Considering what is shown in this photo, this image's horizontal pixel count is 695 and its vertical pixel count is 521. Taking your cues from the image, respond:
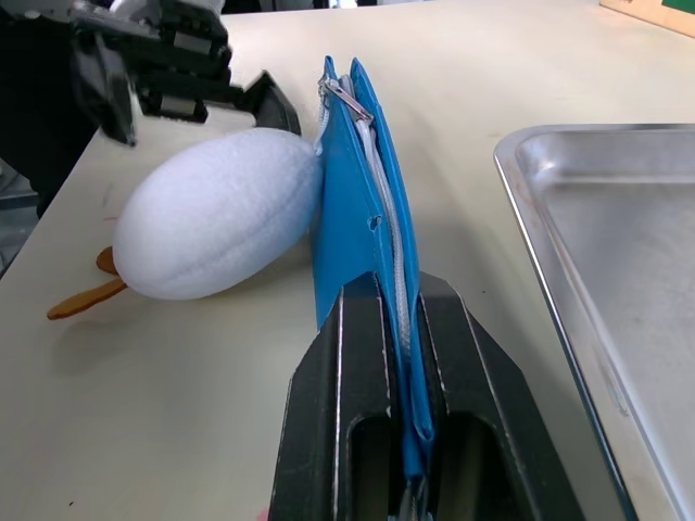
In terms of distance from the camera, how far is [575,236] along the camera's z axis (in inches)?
7.90

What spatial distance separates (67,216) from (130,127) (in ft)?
0.293

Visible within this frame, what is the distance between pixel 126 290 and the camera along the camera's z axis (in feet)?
0.612

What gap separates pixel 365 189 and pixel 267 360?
0.082 metres

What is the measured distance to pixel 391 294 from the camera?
7.6 cm

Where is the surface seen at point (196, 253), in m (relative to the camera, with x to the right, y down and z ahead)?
(-0.055, -0.001, 0.153)

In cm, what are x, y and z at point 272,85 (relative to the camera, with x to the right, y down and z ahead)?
(-4.5, -10.1, 24.8)

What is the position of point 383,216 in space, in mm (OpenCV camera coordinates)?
(8, -9, 92)

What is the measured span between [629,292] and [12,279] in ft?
0.903

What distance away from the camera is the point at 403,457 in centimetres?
6.2

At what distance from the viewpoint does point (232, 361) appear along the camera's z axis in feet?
0.512

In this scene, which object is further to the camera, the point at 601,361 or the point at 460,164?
the point at 460,164

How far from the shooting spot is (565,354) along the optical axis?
0.149m

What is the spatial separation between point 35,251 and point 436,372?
0.232 meters

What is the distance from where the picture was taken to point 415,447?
0.062m

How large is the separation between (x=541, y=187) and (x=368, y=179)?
0.158m

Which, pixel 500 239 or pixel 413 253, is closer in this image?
pixel 413 253

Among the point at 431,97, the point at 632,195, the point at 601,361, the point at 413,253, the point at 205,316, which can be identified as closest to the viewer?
the point at 413,253

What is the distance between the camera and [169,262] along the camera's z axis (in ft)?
0.503

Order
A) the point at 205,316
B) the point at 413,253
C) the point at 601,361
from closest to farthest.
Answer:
the point at 413,253
the point at 601,361
the point at 205,316

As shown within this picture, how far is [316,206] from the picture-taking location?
173 mm

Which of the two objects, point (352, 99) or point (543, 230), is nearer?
point (352, 99)

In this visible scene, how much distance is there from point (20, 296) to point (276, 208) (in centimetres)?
12.9
